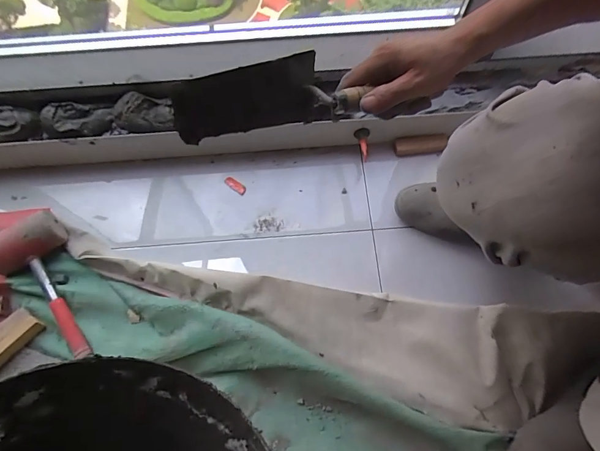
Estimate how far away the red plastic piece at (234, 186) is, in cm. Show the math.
Edge pixels: (225, 178), (245, 192)
Actual size ≈ 5.0 cm
Apparent size = √((245 − 225)² + (192 − 178)²) = 24 px
Focal length ≈ 380 px
Distance = focal length × actual size / apparent size = 380 × 5.0 / 24 = 79.2 cm
